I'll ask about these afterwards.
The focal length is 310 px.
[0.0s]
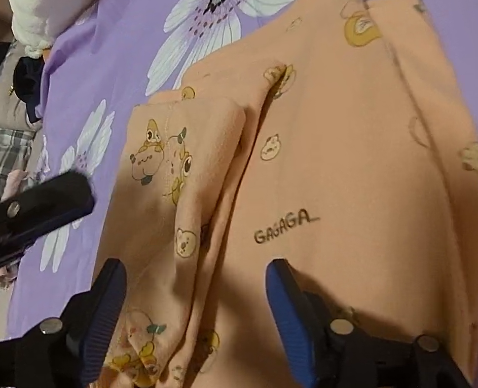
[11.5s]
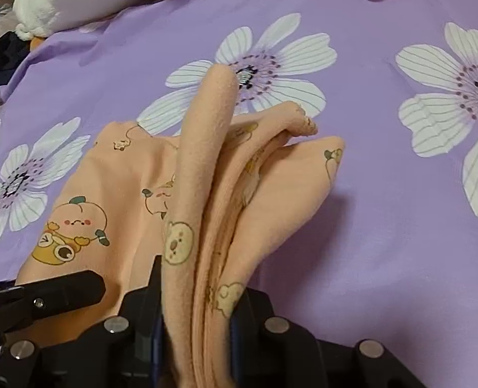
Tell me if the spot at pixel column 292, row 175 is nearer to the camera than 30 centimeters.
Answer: yep
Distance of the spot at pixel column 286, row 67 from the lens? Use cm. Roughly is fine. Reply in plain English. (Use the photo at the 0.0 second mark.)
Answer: The spot at pixel column 286, row 67 lies at roughly 16 centimeters from the camera.
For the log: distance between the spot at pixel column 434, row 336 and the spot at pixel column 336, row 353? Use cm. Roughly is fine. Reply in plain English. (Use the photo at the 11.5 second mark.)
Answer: The direct distance between the spot at pixel column 434, row 336 and the spot at pixel column 336, row 353 works out to 11 centimeters.
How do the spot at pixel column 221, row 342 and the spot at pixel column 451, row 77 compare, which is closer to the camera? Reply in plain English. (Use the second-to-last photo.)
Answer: Of the spot at pixel column 221, row 342 and the spot at pixel column 451, row 77, the camera is closer to the spot at pixel column 451, row 77.
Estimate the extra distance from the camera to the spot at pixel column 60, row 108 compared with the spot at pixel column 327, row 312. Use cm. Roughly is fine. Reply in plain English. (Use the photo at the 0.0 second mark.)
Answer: Relative to the spot at pixel column 327, row 312, the spot at pixel column 60, row 108 is further back by 45 centimeters.
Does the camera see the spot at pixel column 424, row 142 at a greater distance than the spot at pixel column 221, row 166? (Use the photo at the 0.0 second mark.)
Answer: nope
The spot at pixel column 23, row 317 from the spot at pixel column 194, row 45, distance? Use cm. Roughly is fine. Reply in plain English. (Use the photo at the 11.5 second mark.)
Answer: The distance separating the spot at pixel column 23, row 317 and the spot at pixel column 194, row 45 is roughly 43 centimeters.
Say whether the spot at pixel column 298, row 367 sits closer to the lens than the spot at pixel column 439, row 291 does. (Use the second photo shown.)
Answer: yep
